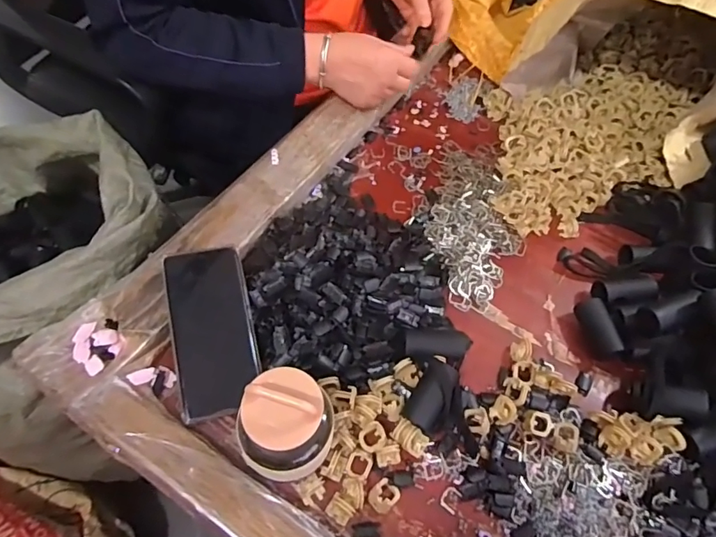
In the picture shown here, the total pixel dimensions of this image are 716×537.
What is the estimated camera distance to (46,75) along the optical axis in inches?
34.92

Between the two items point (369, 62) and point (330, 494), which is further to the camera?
point (369, 62)

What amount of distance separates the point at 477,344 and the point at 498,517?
0.162 metres

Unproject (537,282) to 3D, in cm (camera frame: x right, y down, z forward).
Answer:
(21.0, 1.6, 56.1)

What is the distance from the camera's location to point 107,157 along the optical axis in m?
0.567

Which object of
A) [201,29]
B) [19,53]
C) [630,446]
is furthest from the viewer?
[19,53]

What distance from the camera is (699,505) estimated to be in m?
0.427

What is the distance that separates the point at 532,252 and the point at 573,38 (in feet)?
1.088

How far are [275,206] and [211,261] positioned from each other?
0.101 m

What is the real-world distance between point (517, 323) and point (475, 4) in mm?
529

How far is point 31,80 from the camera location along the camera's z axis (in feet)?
2.886

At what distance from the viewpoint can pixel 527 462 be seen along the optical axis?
452 millimetres

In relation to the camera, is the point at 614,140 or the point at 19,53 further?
the point at 19,53

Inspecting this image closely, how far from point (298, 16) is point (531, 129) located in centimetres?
33.4

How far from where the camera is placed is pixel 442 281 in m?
0.548

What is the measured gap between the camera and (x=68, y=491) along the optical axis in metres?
0.816

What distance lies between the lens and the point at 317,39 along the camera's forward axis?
0.567 metres

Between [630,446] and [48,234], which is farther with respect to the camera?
[48,234]

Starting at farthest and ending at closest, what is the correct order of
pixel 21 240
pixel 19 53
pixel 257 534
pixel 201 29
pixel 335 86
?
pixel 19 53 > pixel 21 240 > pixel 335 86 > pixel 201 29 > pixel 257 534

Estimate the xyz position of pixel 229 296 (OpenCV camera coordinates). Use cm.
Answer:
(-13.1, 2.8, 49.1)

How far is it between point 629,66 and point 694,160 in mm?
166

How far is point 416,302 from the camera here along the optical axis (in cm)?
51.4

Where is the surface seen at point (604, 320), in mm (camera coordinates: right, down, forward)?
(262, 55, 512)
